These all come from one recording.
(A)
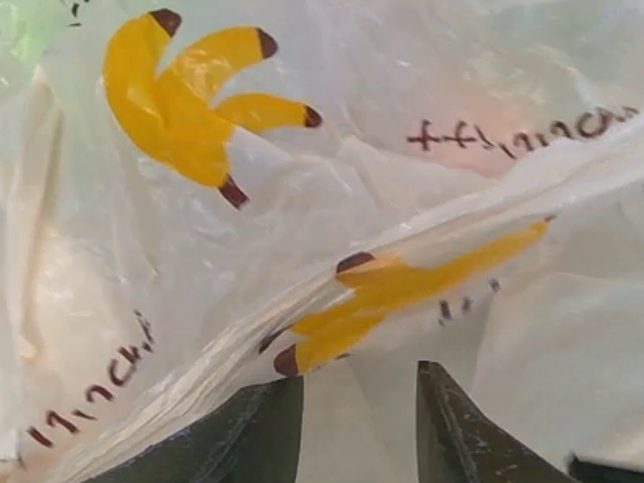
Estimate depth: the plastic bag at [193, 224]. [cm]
The depth is 17.5 cm.
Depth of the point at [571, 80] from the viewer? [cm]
Roughly 21.3 cm from the viewpoint.
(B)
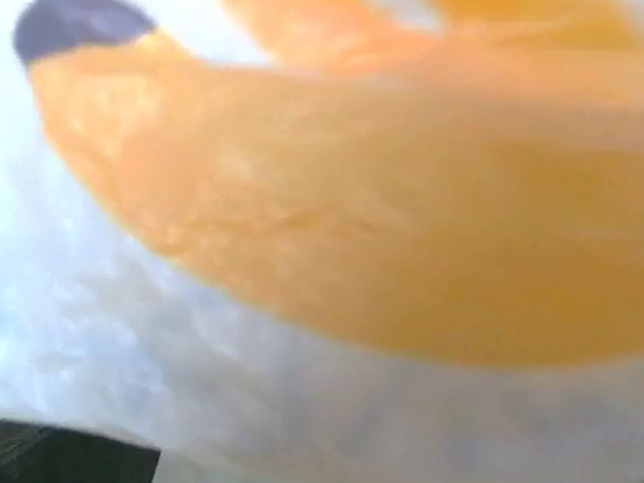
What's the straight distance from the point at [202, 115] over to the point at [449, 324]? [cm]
Approximately 8.8 cm.
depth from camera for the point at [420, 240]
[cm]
Looks like 18.1 cm.
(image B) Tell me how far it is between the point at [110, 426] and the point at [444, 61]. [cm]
Around 13.7 cm.
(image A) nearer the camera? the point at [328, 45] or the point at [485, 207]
It's the point at [485, 207].
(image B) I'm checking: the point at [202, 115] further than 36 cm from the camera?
Nope.
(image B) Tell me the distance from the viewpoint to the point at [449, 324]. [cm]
Maybe 18.0 cm.
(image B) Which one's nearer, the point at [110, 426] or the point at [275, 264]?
the point at [110, 426]
